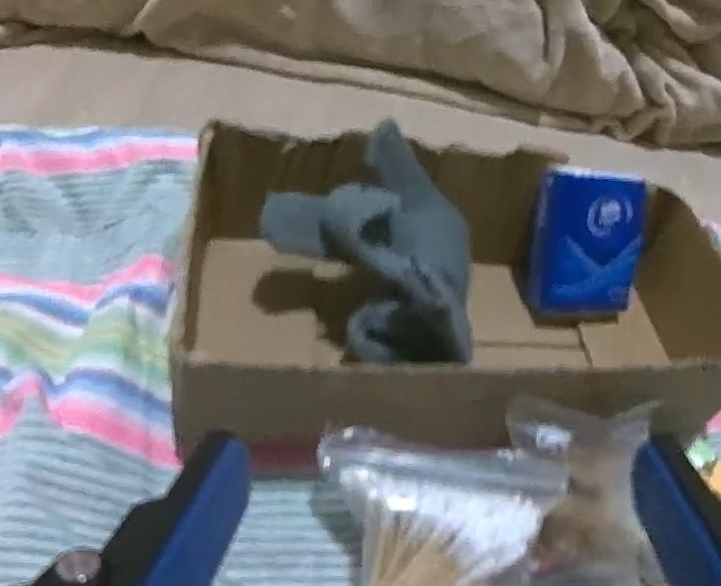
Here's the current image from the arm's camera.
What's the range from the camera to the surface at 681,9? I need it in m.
about 0.467 m
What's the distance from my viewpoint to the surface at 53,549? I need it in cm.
about 16.8 cm
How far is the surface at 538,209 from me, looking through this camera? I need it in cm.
about 29.4 cm
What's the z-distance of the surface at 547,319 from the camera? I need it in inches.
about 12.2 in
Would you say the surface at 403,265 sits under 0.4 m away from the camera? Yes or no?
yes
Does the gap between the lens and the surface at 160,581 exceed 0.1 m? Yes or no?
no
